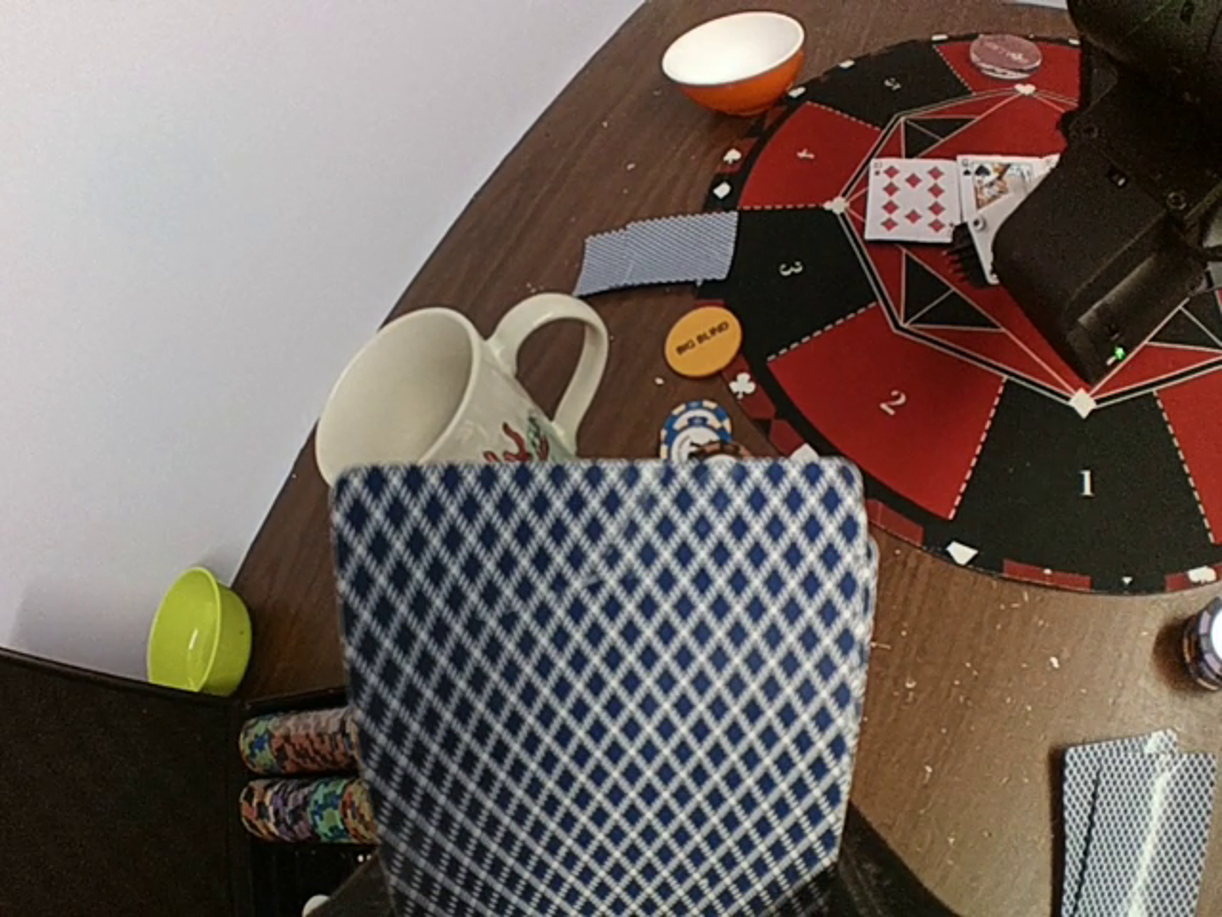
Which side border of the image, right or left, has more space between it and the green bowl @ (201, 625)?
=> right
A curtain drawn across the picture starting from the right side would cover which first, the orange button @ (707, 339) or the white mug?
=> the orange button
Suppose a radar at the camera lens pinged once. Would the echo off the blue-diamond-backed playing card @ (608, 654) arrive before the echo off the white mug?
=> yes
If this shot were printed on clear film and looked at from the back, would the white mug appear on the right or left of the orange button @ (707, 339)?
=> right
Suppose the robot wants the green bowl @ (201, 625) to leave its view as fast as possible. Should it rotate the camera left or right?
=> right
